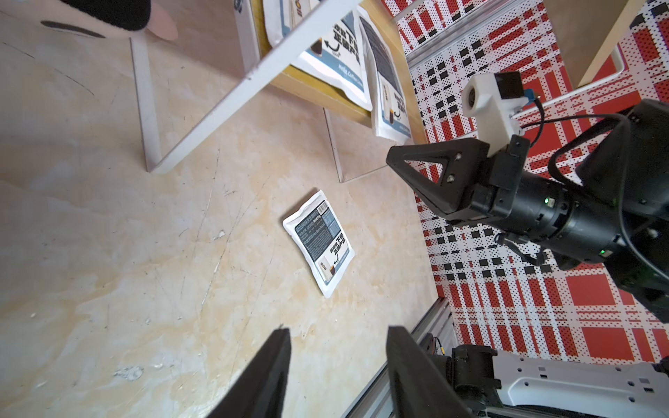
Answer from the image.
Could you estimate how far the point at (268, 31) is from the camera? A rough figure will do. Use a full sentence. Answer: From where the picture was taken, the point at (268, 31) is about 12 cm away.
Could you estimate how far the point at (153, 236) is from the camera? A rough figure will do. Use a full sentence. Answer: From where the picture was taken, the point at (153, 236) is about 20 cm away.
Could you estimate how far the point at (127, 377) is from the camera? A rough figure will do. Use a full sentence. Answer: From where the picture was taken, the point at (127, 377) is about 17 cm away.
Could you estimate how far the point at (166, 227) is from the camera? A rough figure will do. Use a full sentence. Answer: From where the picture was taken, the point at (166, 227) is about 21 cm away.
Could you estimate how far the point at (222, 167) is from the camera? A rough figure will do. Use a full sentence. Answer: From where the picture was taken, the point at (222, 167) is about 26 cm away.
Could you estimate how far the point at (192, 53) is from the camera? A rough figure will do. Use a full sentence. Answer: From where the picture was taken, the point at (192, 53) is about 26 cm away.
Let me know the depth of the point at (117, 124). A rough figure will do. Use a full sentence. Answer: The camera is separated from the point at (117, 124) by 20 cm.
